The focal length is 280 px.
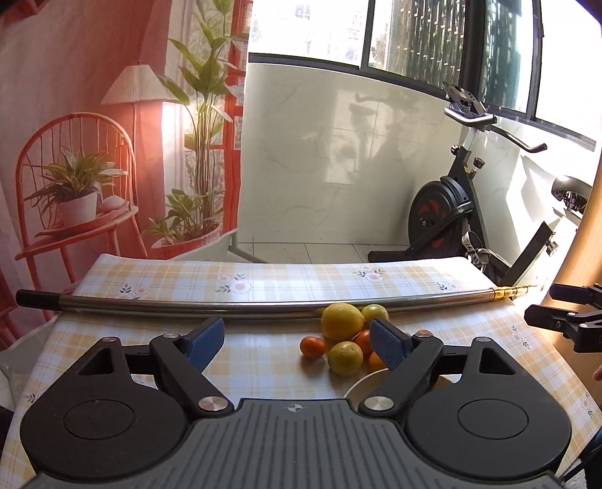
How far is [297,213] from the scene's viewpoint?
4.977 ft

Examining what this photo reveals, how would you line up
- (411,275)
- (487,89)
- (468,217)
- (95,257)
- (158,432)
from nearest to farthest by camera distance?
1. (158,432)
2. (411,275)
3. (95,257)
4. (468,217)
5. (487,89)

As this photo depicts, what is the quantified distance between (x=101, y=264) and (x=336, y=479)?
0.605 meters

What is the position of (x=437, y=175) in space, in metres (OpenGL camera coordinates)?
(0.852, 0.475, -1.498)

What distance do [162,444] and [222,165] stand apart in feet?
3.688

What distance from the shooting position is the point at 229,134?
1.027m

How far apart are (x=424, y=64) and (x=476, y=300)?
62.24 inches

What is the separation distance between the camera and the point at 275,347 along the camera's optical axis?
1.226 feet

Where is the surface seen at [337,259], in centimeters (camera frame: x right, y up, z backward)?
(22.6, -3.0, -151.9)

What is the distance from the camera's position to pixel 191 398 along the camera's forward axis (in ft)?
0.200

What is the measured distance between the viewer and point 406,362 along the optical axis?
0.257 ft

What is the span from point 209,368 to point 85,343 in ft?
0.651

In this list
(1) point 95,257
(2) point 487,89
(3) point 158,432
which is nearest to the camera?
(3) point 158,432

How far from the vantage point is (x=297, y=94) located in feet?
3.908

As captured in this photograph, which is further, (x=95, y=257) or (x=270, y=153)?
(x=270, y=153)

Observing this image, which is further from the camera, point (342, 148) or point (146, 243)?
point (342, 148)

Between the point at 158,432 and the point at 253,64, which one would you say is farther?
the point at 253,64

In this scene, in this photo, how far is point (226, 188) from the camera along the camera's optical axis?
1123 mm

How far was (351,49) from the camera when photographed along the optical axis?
3.933 feet

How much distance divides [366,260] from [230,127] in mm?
994

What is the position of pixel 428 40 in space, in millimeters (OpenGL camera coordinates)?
(832, 1337, -1232)

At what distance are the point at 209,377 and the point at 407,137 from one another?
4.955 feet

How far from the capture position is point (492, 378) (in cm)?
6.0
